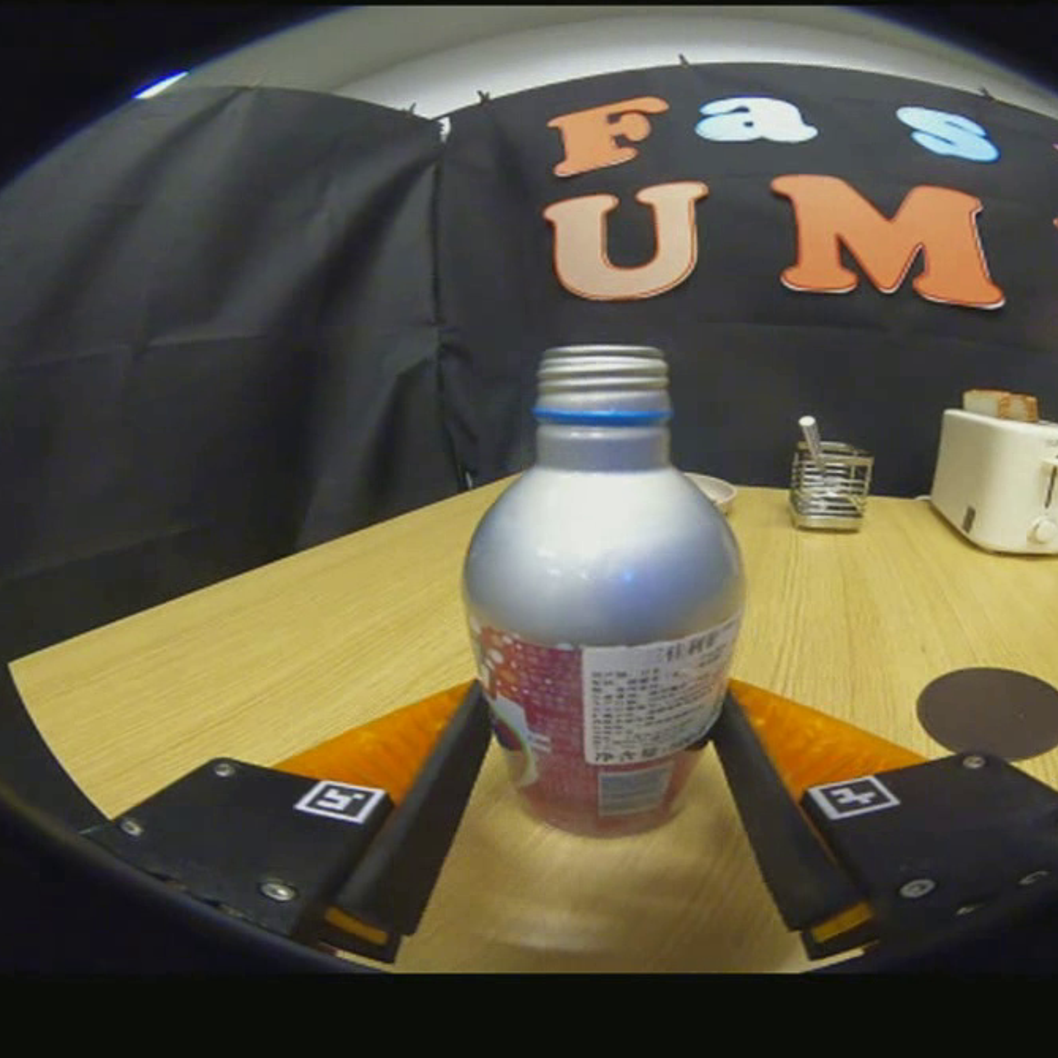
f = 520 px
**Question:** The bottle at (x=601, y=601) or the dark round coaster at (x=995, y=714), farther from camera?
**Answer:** the dark round coaster

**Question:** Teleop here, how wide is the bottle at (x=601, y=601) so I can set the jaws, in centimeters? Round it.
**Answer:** 6cm

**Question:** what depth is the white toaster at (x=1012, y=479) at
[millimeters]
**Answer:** 372mm

